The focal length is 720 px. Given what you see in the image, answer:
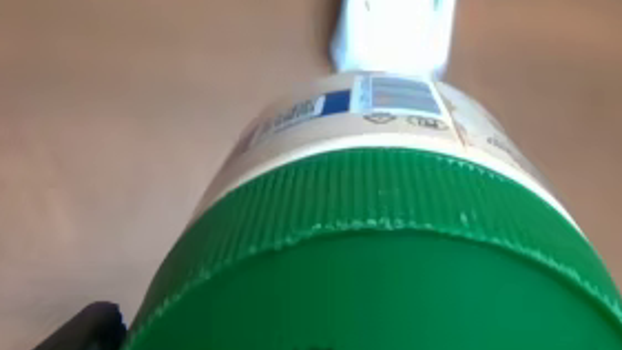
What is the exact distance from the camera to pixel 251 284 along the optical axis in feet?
0.231

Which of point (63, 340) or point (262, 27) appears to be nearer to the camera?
point (63, 340)

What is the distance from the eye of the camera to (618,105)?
0.695 m

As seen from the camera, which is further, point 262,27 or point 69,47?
point 262,27

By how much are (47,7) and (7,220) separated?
176 millimetres

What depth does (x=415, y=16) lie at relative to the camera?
0.593m

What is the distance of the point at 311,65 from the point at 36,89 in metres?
0.224

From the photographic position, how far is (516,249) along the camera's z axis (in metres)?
0.068

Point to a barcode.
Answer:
(403,94)

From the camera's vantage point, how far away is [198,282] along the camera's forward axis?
0.234 feet

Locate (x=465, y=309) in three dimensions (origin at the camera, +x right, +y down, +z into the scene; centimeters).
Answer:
(1.5, 1.2, 6.9)

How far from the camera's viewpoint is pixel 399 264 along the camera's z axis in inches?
2.70

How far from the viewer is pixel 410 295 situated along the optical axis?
69 millimetres

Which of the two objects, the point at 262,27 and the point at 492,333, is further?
the point at 262,27

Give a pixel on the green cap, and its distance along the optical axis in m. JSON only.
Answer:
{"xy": [379, 302], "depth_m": 0.069}

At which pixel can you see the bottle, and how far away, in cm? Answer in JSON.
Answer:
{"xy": [379, 191], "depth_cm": 7.4}

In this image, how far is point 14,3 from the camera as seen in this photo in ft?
1.911

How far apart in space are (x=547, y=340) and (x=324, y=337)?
21mm

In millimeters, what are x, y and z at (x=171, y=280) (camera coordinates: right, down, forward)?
(-14, 11, 77)
